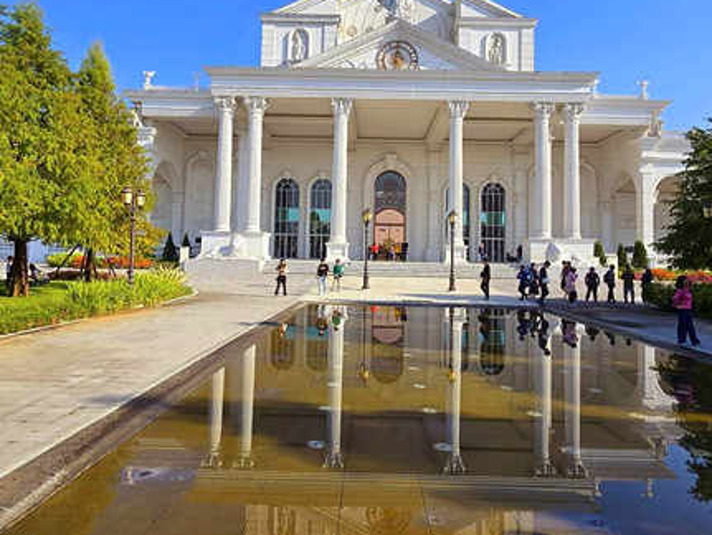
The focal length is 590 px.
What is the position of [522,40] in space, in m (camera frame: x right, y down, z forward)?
(12.38, -16.92, 42.31)

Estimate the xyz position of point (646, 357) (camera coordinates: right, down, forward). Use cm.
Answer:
(556, 167, 1133)

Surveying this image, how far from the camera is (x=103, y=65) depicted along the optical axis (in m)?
21.3

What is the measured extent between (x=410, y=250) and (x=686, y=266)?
2421 centimetres

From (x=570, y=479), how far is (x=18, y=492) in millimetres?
4216

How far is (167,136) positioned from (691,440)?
41.9 m

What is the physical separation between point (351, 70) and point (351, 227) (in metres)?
12.8

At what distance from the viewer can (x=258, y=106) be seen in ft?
114

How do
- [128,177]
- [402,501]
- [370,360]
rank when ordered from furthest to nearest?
[128,177] → [370,360] → [402,501]

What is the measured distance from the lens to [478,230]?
141 ft

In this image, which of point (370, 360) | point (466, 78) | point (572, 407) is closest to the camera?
point (572, 407)

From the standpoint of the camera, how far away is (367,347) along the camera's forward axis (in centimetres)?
1184

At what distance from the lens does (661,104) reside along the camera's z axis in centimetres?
3867

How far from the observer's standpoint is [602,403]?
7566mm

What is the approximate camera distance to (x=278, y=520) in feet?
13.6

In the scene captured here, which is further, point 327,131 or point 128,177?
point 327,131

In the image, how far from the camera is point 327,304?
21967mm

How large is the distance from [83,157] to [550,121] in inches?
1167

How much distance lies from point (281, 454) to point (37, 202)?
1171 centimetres

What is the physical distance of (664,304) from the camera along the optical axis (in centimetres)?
2044

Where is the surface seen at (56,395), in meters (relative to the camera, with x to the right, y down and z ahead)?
(-3.63, 1.52, 7.45)

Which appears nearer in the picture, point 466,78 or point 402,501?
point 402,501
